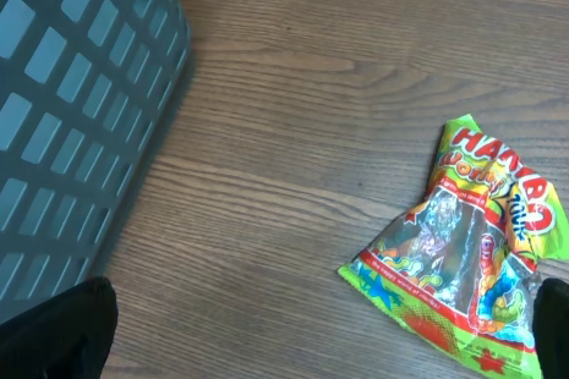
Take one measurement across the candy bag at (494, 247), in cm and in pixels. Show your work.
Actual size ~ 13.4 cm
Edge pixels: (427, 339), (544, 179)
Size in the image = sqrt((544 - 427)**2 + (339 - 179)**2) = 198 px
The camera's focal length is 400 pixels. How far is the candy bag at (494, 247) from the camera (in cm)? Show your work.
Depth = focal length * actual size / size in the image = 400 * 13.4 / 198 = 27.1 cm
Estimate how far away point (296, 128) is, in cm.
34.8
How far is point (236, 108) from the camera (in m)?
0.359
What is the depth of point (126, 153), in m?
0.284
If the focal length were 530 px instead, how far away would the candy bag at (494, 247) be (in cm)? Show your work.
Depth = focal length * actual size / size in the image = 530 * 13.4 / 198 = 35.9 cm
